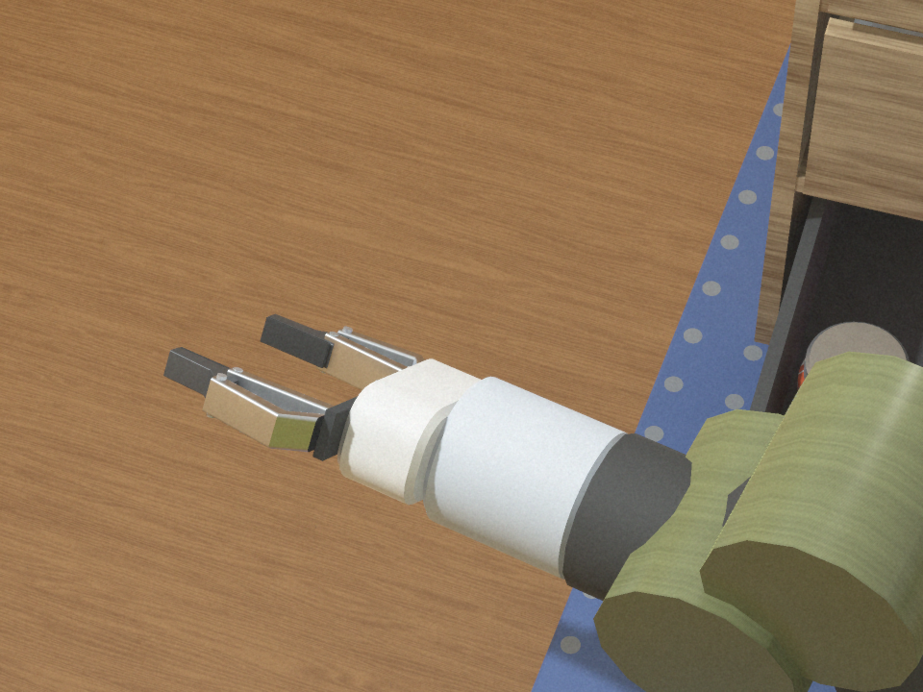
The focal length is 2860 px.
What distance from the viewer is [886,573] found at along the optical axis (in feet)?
3.686

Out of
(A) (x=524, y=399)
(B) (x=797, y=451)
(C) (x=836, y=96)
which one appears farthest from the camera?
(C) (x=836, y=96)

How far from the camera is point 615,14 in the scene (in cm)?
299.4

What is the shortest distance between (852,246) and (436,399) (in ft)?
1.655

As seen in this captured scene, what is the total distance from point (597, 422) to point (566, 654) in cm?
32.4

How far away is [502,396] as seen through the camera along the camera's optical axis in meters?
1.263

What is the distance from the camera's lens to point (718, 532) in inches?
47.19

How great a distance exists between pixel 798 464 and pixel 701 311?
1.781ft

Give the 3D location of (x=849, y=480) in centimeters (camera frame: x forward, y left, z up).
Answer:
(114.0, -15.5, -5.4)

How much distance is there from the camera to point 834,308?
1.673 meters

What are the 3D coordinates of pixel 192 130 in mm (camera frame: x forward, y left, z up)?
(2909, 274, 220)

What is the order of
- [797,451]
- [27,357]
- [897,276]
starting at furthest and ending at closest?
[27,357], [897,276], [797,451]

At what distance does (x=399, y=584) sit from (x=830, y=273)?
98.1 centimetres

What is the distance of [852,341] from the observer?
60.33 inches

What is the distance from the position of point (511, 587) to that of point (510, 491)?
1.358 m

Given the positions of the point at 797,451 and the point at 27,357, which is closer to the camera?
the point at 797,451

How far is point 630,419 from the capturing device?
269.6cm

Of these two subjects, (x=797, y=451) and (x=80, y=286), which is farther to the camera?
(x=80, y=286)

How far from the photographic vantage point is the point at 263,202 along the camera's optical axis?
2854 mm

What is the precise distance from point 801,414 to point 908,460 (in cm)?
5.4

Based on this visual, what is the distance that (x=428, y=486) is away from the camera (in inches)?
49.58

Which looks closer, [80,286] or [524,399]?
[524,399]

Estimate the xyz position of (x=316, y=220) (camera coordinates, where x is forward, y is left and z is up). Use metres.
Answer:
(2.840, 0.144, 0.125)
